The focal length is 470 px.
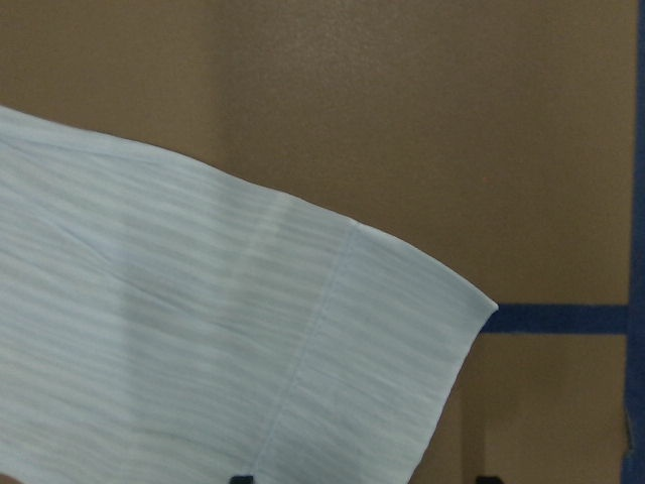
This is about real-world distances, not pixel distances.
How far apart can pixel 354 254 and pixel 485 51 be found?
79mm

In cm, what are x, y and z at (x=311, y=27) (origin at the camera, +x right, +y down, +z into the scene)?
(-0.4, -6.9, 15.2)

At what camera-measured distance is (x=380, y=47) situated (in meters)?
0.152

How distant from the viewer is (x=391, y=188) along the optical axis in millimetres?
153

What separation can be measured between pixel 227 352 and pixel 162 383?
2.4 cm

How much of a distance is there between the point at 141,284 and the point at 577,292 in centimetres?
14.4

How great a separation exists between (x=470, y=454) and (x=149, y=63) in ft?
0.549

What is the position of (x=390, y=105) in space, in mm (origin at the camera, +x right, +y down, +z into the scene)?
(22, -44, 153)

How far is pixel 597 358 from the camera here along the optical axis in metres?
0.154

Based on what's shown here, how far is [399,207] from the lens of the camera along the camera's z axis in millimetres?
154

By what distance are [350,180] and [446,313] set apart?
0.054 meters

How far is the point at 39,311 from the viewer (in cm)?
15.4

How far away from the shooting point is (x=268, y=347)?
15.3 centimetres

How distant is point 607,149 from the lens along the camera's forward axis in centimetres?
15.2

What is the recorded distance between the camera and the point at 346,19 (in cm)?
15.2

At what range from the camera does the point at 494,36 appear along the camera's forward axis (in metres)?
0.152

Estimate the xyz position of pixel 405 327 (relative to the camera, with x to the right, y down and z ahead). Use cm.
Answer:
(2.7, 2.8, 15.3)

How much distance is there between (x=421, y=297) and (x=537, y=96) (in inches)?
2.99
